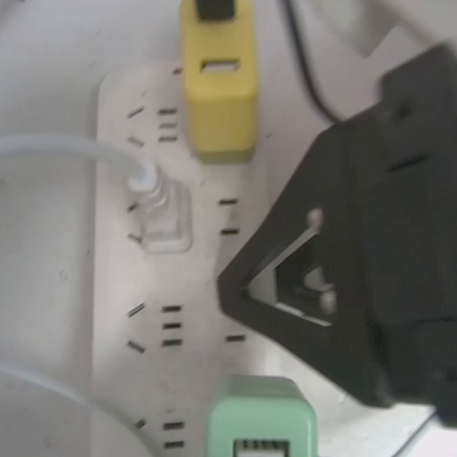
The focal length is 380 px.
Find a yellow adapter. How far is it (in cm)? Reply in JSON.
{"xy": [220, 75], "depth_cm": 13.8}
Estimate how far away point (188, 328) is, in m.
0.165
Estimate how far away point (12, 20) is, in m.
0.214
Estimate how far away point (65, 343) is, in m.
0.175
